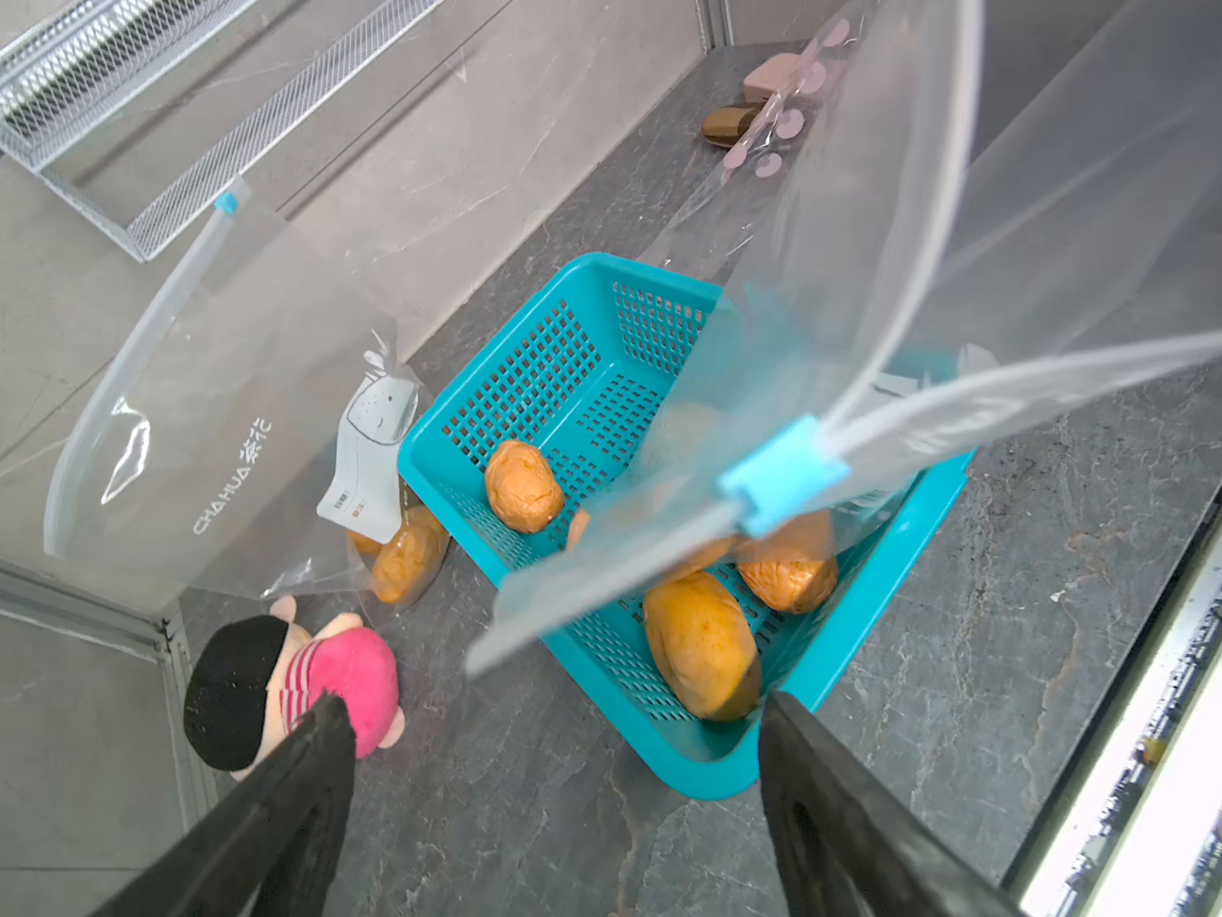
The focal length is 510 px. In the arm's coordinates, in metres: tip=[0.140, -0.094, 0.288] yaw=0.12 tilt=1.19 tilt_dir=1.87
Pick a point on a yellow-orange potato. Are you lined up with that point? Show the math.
Yellow-orange potato: pixel (522, 488)
Going straight down, the gripper lands at: (760, 828)
Gap right in the picture ≈ -0.132 m
Gap up in the picture ≈ 0.220 m
Picture right, in the arm's axes = (cos(yaw), sin(yaw)) = (cos(0.12), sin(0.12)) = (0.993, 0.120)
Picture up, in the arm's axes = (-sin(yaw), cos(yaw)) = (-0.120, 0.993)
Move = gap right · picture right + gap up · picture up = -0.132 · (0.993, 0.120) + 0.220 · (-0.120, 0.993) = (-0.157, 0.203) m
New position = tip + move = (0.140, -0.094) + (-0.157, 0.203) = (-0.017, 0.109) m
Distance to move = √((-0.157)² + 0.203²) = 0.257 m
Lined up (within 0.02 m)? 0.257 ≥ 0.02, so no
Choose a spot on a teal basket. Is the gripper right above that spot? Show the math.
Teal basket: pixel (568, 380)
Going straight down, the gripper lands at: (760, 828)
Gap right in the picture ≈ -0.096 m
Gap up in the picture ≈ 0.346 m
Picture right, in the arm's axes = (cos(yaw), sin(yaw)) = (cos(0.12), sin(0.12)) = (0.993, 0.120)
Picture up, in the arm's axes = (-sin(yaw), cos(yaw)) = (-0.120, 0.993)
Move = gap right · picture right + gap up · picture up = -0.096 · (0.993, 0.120) + 0.346 · (-0.120, 0.993) = (-0.137, 0.332) m
New position = tip + move = (0.140, -0.094) + (-0.137, 0.332) = (0.003, 0.238) m
Distance to move = √((-0.137)² + 0.332²) = 0.359 m
Lined up (within 0.02 m)? 0.359 ≥ 0.02, so no
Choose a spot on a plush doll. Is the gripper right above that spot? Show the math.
Plush doll: pixel (263, 670)
Going straight down, the gripper lands at: (760, 828)
Gap right in the picture ≈ -0.356 m
Gap up in the picture ≈ 0.104 m
Picture right, in the arm's axes = (cos(yaw), sin(yaw)) = (cos(0.12), sin(0.12)) = (0.993, 0.120)
Picture up, in the arm's axes = (-sin(yaw), cos(yaw)) = (-0.120, 0.993)
Move = gap right · picture right + gap up · picture up = -0.356 · (0.993, 0.120) + 0.104 · (-0.120, 0.993) = (-0.366, 0.061) m
New position = tip + move = (0.140, -0.094) + (-0.366, 0.061) = (-0.226, -0.033) m
Distance to move = √((-0.366)² + 0.061²) = 0.371 m
Lined up (within 0.02 m)? 0.371 ≥ 0.02, so no
